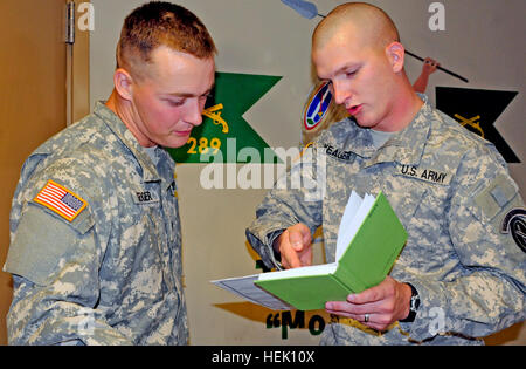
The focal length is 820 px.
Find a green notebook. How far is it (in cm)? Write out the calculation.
Pixel: (353, 258)
Opposite edges: (286, 302), (398, 218)
Size in pixels = √((398 - 286)² + (302 - 218)²) = 140 px
True size ≈ 22.7 cm
Distance = focal length × true size / size in pixels = 820 × 22.7 / 140 = 133.0 cm
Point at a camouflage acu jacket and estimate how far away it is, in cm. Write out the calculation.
Pixel: (96, 241)
Opposite edges: (96, 106), (98, 342)
Size in pixels = √((98 - 96)² + (342 - 106)²) = 236 px
True size ≈ 42.1 cm
Distance = focal length × true size / size in pixels = 820 × 42.1 / 236 = 146.3 cm
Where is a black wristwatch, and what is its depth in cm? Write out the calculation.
Pixel: (412, 305)
Opposite edges: (409, 322), (415, 288)
Size in pixels = √((415 - 409)² + (322 - 288)²) = 35 px
True size ≈ 6.2 cm
Distance = focal length × true size / size in pixels = 820 × 6.2 / 35 = 145.3 cm
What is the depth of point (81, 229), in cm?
135.7
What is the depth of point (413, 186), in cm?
167.0
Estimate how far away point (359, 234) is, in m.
1.290
